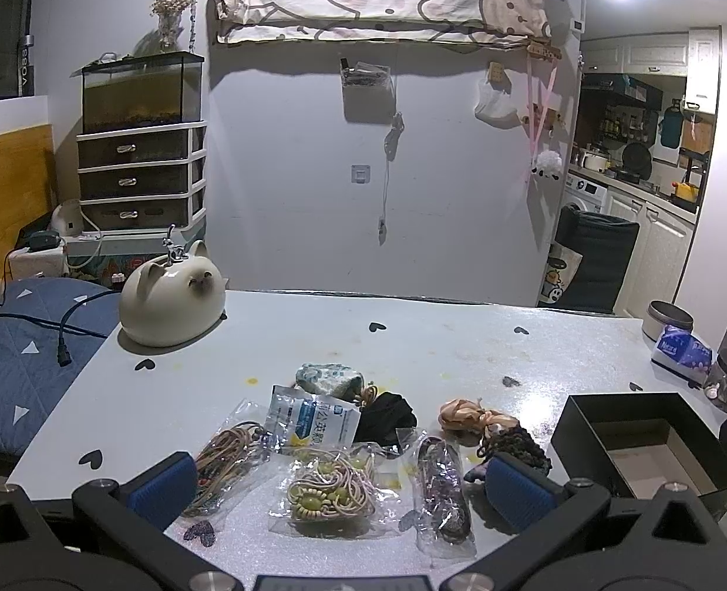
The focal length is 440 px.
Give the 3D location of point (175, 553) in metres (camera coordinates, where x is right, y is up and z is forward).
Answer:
(-0.032, -0.044, 0.061)

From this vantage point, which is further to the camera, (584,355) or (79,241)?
(79,241)

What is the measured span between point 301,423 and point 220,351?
0.22 meters

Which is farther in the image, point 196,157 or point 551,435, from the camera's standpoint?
point 196,157

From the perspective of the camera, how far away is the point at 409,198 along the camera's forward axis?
4.381ft

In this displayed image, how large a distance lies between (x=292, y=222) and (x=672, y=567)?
1350 mm

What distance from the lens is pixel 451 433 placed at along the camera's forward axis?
0.48 meters

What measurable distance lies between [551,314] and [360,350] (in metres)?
0.42

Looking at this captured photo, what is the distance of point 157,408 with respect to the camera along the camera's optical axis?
1.526ft

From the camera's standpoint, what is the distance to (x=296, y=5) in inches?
40.38

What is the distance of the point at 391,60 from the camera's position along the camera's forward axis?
114.5 centimetres

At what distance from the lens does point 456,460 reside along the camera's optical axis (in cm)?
43.2

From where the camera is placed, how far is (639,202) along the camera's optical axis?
2257 mm

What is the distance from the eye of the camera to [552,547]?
0.07 meters

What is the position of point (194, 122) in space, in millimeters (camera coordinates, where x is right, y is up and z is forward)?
(-435, 471, 1039)

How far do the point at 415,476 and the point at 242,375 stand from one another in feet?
0.85

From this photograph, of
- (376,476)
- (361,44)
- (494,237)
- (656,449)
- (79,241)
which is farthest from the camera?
(494,237)

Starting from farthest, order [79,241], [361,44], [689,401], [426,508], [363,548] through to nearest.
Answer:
[361,44] → [79,241] → [689,401] → [426,508] → [363,548]

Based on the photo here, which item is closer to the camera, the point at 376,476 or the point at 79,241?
the point at 376,476

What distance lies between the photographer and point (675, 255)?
6.320 ft

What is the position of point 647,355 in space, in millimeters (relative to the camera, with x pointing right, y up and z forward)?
(539, -95, 699)

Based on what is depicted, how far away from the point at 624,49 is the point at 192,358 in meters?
3.21

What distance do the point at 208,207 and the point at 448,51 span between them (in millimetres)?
871
